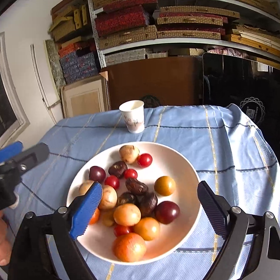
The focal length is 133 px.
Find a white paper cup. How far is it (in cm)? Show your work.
Pixel: (133, 118)
Edge pixels: (123, 117), (144, 116)
Size in the image = √((144 - 123)² + (117 - 116)²) = 21 px
Real size ≈ 6.1 cm
Depth = focal length · real size / size in the image = 133 · 6.1 / 21 = 38.6 cm
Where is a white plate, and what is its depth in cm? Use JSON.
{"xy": [170, 155], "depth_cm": 27.8}
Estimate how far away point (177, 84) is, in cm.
103.8
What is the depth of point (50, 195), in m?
0.26
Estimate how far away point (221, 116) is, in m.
0.40
